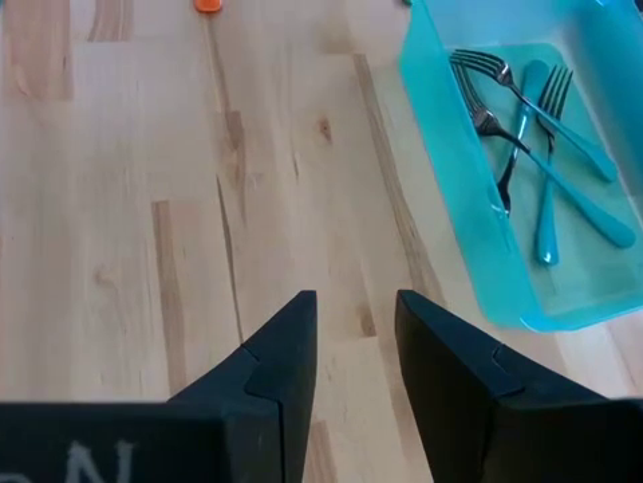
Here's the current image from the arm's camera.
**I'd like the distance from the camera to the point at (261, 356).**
7.1 cm.

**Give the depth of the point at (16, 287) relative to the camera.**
25.4 cm.

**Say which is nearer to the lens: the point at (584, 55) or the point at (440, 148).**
The point at (440, 148).

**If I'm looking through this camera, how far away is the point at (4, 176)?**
27.2 cm.

